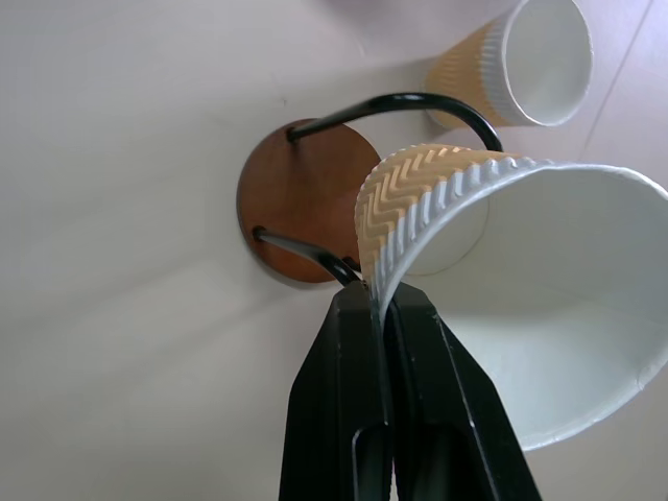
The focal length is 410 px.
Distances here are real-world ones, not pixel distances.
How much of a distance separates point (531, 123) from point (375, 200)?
0.602 ft

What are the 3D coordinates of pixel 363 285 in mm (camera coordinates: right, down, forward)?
(7, 7, 88)

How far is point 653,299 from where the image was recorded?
94 mm

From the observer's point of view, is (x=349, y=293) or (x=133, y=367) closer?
(x=349, y=293)

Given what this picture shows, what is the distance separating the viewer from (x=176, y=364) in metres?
0.245

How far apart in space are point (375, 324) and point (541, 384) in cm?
6.7

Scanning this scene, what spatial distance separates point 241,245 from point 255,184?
0.039 metres

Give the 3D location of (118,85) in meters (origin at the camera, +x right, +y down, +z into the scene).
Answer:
(-0.113, -0.089, 0.219)

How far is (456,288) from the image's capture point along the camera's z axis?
14.3 centimetres

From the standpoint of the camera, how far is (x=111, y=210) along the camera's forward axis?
0.734 ft

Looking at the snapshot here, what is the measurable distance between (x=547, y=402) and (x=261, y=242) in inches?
7.26

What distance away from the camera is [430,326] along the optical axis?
71mm

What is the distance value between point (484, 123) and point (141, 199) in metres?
0.181

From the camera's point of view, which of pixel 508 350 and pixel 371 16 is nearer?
pixel 508 350

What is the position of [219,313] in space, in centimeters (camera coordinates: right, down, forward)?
(-6.7, 3.9, 25.5)

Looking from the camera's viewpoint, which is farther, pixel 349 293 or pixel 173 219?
pixel 173 219

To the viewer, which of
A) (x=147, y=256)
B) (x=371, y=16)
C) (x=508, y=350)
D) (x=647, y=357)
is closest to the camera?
(x=647, y=357)

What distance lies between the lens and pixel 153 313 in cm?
23.7

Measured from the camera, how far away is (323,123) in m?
0.203

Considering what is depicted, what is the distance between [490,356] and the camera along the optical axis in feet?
0.396

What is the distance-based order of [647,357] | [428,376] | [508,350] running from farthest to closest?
[508,350] → [647,357] → [428,376]

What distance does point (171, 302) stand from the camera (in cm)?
24.1

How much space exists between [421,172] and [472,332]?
0.193 feet
